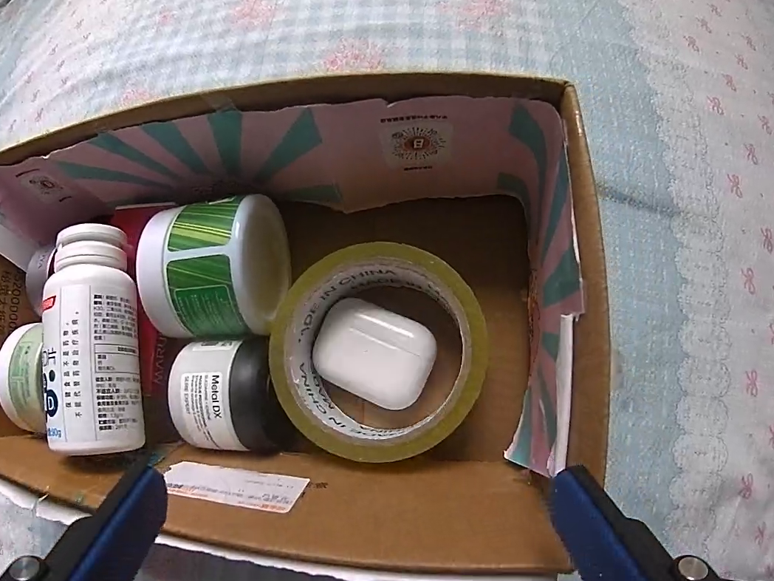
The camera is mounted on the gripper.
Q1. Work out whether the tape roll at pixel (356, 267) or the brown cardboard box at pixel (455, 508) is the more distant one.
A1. I think the tape roll.

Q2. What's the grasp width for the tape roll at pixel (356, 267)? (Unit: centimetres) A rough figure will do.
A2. Somewhere near 9 cm.

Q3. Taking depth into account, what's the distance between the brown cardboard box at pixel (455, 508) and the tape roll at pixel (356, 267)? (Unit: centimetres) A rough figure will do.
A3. I get 11 cm.

